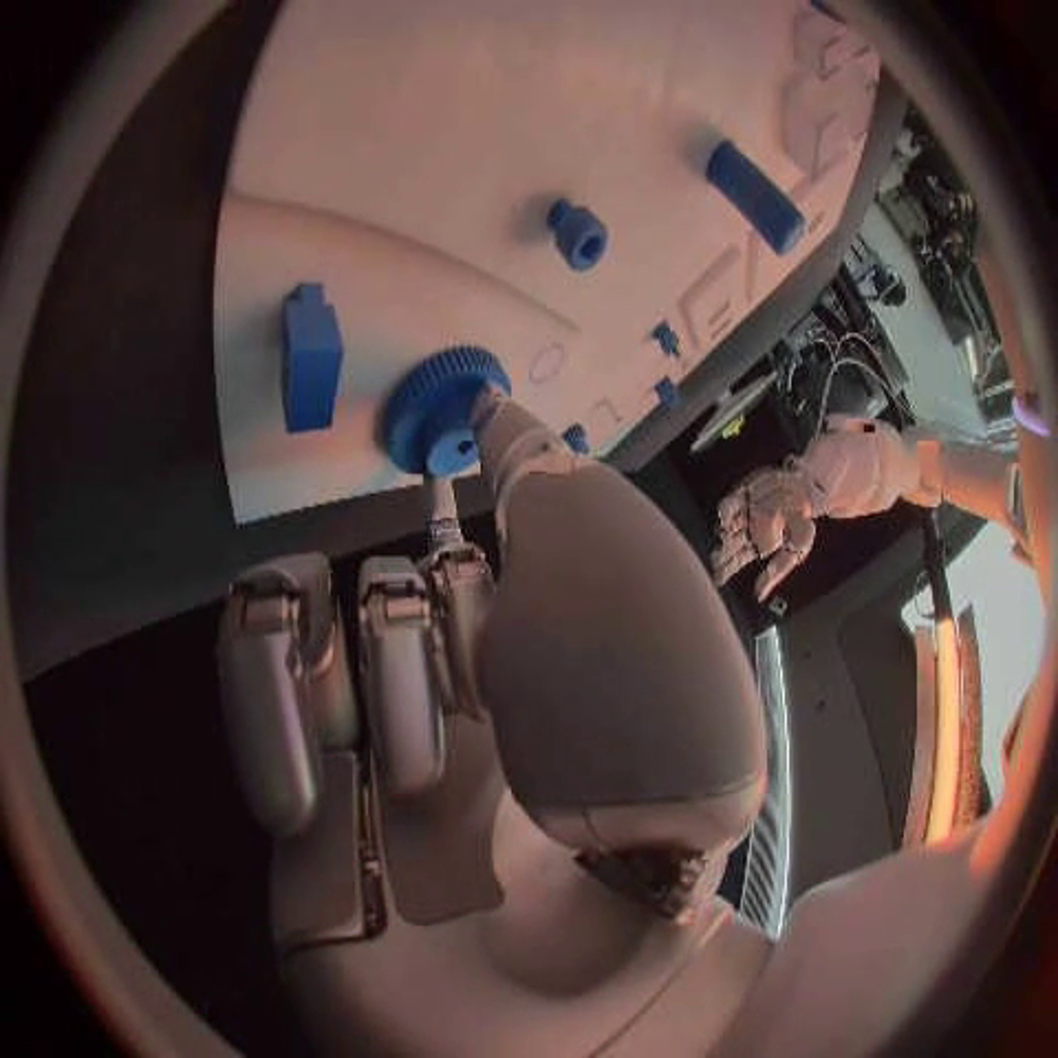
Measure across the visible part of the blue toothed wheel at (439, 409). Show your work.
Real span ≈ 6.0 cm
Endpoints: (407, 473), (473, 346)
Apparent span = √((473 - 407)² + (473 - 346)²) = 143 px
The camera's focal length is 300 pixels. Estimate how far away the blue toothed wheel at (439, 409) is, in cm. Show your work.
Distance = focal length · real span / apparent span = 300 · 6.0 / 143 = 12.6 cm
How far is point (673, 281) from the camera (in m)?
0.144
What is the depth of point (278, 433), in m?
0.086
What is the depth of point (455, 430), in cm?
12.6
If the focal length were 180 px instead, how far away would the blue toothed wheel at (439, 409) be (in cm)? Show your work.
Distance = focal length · real span / apparent span = 180 · 6.0 / 143 = 7.6 cm
